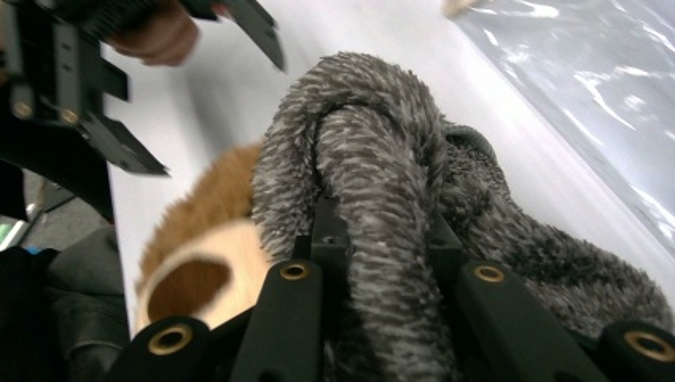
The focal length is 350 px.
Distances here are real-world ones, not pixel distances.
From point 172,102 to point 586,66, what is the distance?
1.044ft

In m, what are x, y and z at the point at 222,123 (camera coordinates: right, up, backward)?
(-0.093, 0.056, -0.280)

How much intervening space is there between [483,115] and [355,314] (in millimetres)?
197

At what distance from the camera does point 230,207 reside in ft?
0.38

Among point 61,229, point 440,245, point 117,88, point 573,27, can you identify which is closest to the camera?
point 440,245

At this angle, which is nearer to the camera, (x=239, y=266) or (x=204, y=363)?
(x=204, y=363)

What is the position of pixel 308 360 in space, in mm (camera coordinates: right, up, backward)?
(-4, -24, -49)

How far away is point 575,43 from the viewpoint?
23.1cm

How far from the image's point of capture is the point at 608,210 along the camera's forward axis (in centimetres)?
18.6

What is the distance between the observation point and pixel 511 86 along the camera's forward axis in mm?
230

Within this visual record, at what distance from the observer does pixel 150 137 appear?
29.4 centimetres

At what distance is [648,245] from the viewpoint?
17.5cm

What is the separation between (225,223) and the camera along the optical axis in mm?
104

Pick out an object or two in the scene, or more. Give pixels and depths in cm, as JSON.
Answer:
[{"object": "fabric", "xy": [382, 198], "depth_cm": 8.0}]

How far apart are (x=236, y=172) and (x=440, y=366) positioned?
0.10 metres

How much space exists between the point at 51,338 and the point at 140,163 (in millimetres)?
212

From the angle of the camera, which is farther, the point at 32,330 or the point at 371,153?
the point at 32,330

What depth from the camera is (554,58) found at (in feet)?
0.76
